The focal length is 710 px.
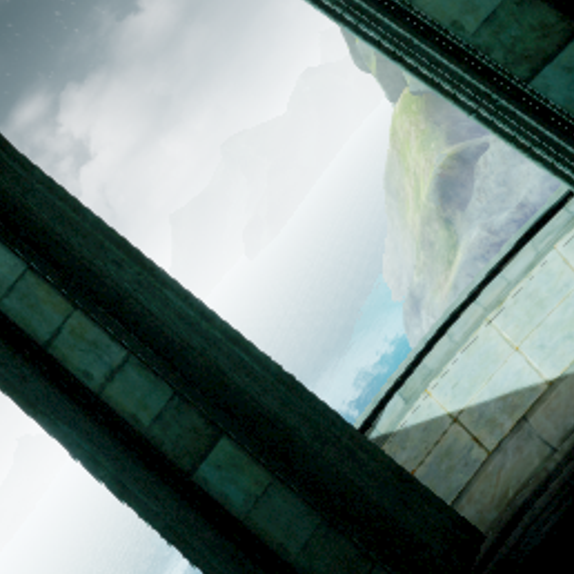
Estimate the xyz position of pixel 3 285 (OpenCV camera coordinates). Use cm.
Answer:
(-192, 0, 463)

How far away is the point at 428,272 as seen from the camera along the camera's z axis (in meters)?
57.4

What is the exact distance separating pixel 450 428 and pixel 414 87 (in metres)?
66.6

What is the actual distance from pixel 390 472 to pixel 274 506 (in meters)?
0.93

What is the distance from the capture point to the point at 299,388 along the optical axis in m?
5.36

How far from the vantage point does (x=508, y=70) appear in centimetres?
419

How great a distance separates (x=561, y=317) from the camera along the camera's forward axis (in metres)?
6.90

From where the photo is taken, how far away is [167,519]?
200 inches

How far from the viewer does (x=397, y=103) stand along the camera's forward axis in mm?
74074

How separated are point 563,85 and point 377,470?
2.78 metres

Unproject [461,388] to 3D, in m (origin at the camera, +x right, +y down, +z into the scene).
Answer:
(1.56, 0.87, 7.65)

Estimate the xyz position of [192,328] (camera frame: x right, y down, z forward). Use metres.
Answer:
(-0.70, 0.27, 5.19)

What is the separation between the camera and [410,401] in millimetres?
8524

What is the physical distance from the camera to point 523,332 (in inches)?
288

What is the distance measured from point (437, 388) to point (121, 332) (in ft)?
13.7

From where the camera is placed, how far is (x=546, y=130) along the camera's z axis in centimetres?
466
